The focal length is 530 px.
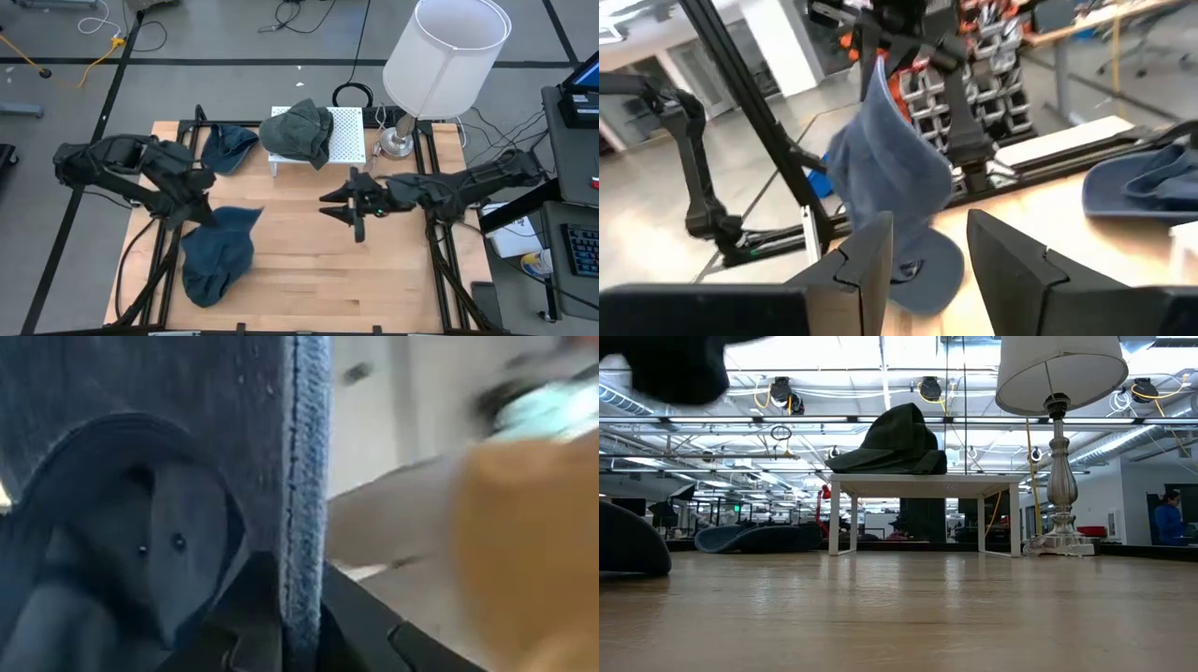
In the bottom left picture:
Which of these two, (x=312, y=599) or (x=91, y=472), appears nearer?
(x=312, y=599)

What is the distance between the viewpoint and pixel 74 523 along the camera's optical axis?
0.581 feet

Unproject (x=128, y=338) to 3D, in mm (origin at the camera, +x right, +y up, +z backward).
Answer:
(-52, 50, -154)

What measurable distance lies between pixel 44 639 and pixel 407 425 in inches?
99.70

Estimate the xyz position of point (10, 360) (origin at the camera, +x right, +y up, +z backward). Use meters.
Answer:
(-0.092, 0.046, -0.156)

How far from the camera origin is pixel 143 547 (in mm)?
180

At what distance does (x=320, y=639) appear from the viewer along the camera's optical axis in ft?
0.261

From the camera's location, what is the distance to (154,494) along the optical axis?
0.584ft

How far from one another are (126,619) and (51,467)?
0.189 feet

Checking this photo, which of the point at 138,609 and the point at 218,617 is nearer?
the point at 218,617

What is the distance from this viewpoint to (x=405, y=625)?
7.7 cm

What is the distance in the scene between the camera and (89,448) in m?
0.173

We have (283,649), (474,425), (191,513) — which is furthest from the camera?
(474,425)

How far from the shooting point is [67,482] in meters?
0.175

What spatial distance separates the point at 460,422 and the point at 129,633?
9.909 feet

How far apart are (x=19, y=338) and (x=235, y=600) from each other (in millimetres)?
124

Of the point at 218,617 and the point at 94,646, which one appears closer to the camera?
the point at 218,617

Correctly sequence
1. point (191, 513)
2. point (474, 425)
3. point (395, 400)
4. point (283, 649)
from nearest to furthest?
1. point (283, 649)
2. point (191, 513)
3. point (395, 400)
4. point (474, 425)

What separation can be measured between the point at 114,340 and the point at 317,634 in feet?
0.388

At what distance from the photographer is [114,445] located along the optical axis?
6.77 inches

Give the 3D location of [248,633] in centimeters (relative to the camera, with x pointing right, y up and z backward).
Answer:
(-0.7, -1.7, -7.2)

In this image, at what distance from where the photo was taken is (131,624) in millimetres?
176

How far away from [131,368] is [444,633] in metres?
1.048
